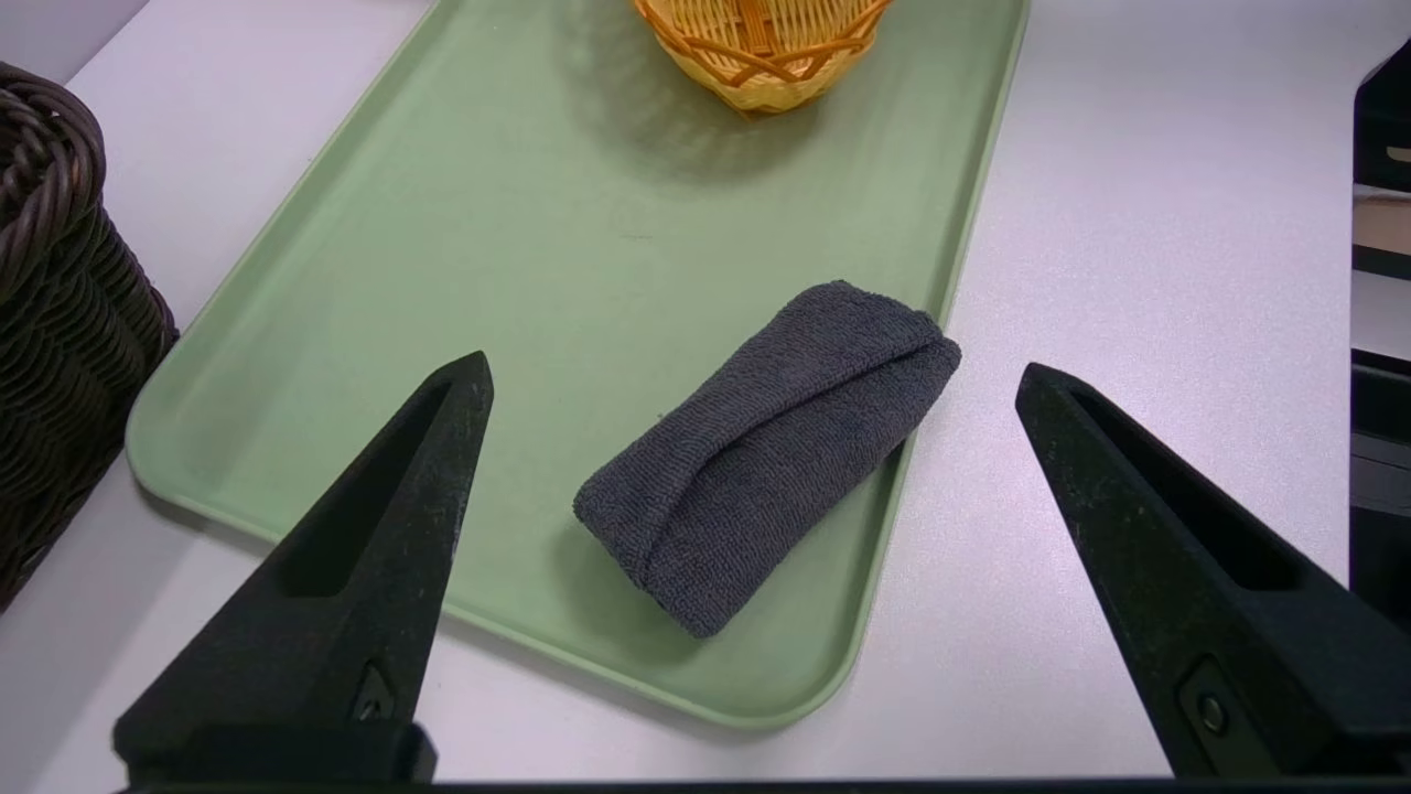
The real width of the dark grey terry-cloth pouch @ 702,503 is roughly 2 inches.
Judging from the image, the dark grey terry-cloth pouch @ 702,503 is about 5 inches long.
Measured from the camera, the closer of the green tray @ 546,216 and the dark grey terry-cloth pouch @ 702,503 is the dark grey terry-cloth pouch.
